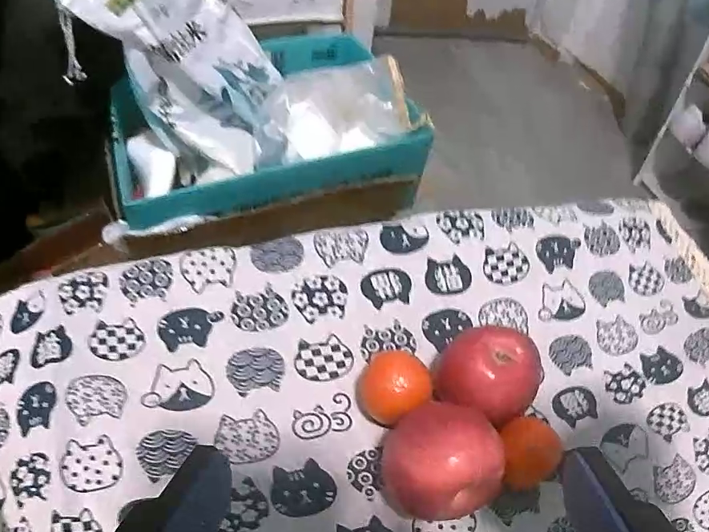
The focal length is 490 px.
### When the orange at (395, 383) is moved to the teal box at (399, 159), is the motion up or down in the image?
up

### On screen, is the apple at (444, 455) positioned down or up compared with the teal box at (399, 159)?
down

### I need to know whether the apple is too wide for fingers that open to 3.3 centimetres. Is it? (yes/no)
yes

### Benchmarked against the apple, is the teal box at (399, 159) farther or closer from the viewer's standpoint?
farther

